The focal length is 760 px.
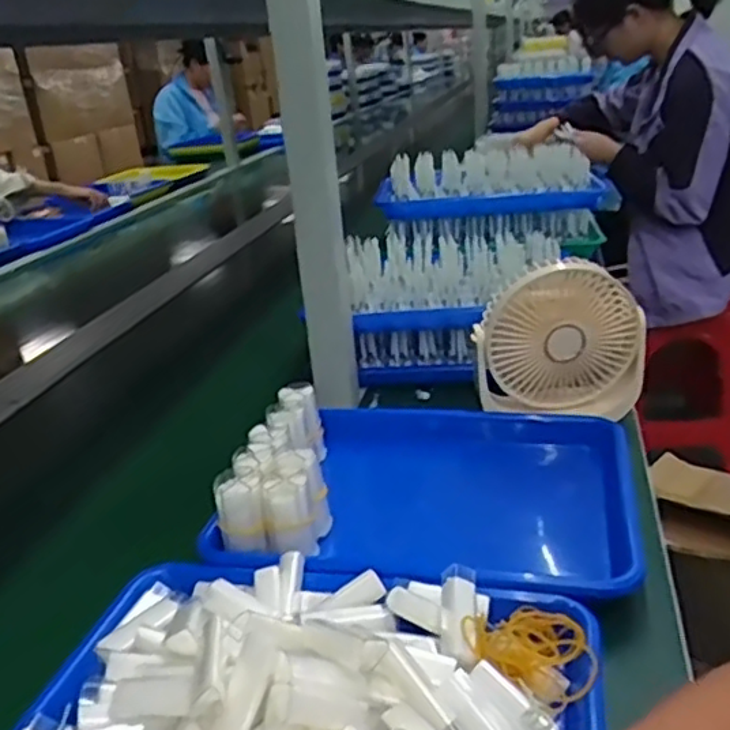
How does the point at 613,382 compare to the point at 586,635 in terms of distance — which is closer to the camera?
the point at 586,635

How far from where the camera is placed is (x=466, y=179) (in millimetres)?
1060

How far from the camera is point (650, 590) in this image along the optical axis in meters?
0.51

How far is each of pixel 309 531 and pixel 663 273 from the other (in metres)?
1.37

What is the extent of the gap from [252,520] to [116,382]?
1859 millimetres

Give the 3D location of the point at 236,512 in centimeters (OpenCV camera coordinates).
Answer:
(-9.6, 11.1, 56.6)

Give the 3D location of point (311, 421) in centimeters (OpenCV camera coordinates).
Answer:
(-4.8, 5.1, 68.2)

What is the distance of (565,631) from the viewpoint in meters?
0.48

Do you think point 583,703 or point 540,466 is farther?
point 540,466

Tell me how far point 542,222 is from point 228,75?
5.496 feet

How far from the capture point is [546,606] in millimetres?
497

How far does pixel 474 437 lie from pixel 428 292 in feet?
0.64

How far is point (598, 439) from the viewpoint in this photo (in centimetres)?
69.5

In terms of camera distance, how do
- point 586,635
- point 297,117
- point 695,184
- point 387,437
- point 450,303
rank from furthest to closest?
point 695,184 → point 450,303 → point 387,437 → point 297,117 → point 586,635

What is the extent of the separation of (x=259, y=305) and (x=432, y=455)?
1.44 meters

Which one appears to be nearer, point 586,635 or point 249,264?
point 586,635

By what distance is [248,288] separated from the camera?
7.115ft

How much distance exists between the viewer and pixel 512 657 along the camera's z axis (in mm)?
453

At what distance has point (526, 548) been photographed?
765mm

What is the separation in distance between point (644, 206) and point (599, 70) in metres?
0.53

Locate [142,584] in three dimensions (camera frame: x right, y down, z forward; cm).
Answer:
(-16.2, 16.0, 54.9)

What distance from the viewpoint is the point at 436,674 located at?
0.44 metres

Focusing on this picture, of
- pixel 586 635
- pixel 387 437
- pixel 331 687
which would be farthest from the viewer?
pixel 387 437
